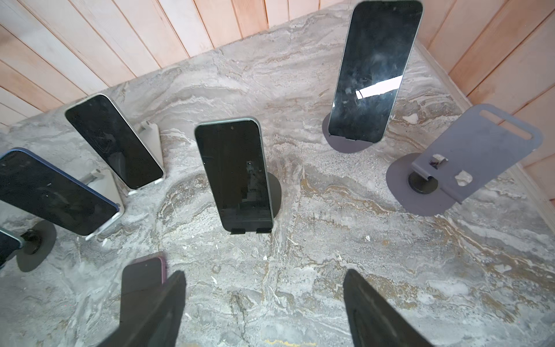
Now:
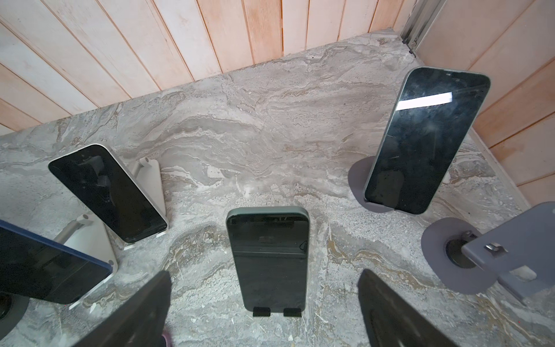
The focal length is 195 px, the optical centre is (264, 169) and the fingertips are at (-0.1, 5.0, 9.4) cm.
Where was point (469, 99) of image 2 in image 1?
[407, 24]
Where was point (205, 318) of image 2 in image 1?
[194, 246]
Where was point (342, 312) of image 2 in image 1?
[311, 235]
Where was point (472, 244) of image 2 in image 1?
[419, 160]
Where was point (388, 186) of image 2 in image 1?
[347, 118]
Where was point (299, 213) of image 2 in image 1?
[250, 120]
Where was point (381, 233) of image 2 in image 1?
[349, 170]
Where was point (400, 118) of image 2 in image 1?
[351, 51]
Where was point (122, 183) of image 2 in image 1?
[123, 131]
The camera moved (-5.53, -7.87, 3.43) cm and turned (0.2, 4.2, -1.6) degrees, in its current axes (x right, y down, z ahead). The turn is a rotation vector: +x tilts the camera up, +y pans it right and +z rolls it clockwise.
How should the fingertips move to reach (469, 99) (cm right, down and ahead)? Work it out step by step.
Match in image 1: (407, 24)
Lens distortion: small
Corrected for the turn = (407, 24) rotated by (-0.2, -4.2, 1.6) degrees = (389, 36)
Disparity in x = 389 - 469 = -80 px
Pixels from centre = 389 - 264 = 125 px
Depth = (focal length * move right - pixels from centre * move ahead) / disparity = (195 * (-5.53) - 125 * 3.43) / (-80) = (-1078.35 - 428.75) / (-80) = -1507.1 / (-80) = 18.8 cm
Right of the camera ≈ 20.0 cm
Down from the camera ≈ -6.3 cm
From the fingertips = (right, down, depth) - fingertips = (20.0, -6.3, 18.8) - (-0.1, 5.0, 9.4) = (20.1, -11.3, 9.4) cm
Between the fingers? no
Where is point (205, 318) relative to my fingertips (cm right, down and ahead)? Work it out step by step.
Match in image 1: (194, 246)
Lens distortion: small
Corrected for the turn = (194, 246) rotated by (-0.2, -4.2, 1.6) degrees = (175, 247)
Disparity in y = 247 - 318 = -71 px
Pixels from centre = 247 - 169 = 78 px
Depth = (focal length * move down - pixels from centre * move ahead) / disparity = (195 * (-7.87) - 78 * 3.43) / (-71) = (-1534.65 - 267.54) / (-71) = -1802.19 / (-71) = 25.4 cm
Right of the camera ≈ -7.6 cm
Down from the camera ≈ 18.3 cm
From the fingertips = (right, down, depth) - fingertips = (-7.6, 18.3, 25.4) - (-0.1, 5.0, 9.4) = (-7.5, 13.3, 16.0) cm
Between the fingers? no
